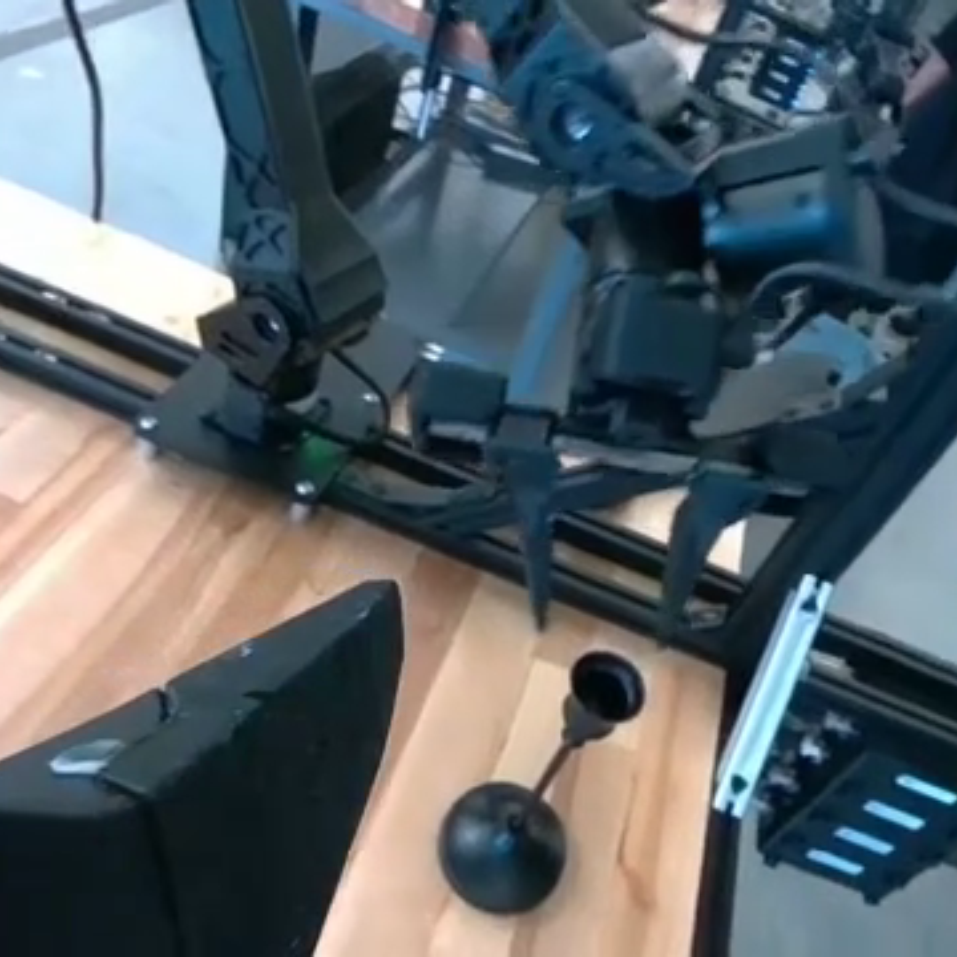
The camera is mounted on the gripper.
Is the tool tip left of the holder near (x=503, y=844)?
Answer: no
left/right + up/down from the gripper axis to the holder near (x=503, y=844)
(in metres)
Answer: 0.065 metres to the left, 0.268 metres down
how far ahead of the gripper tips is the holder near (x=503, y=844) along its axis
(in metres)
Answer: 0.255 metres
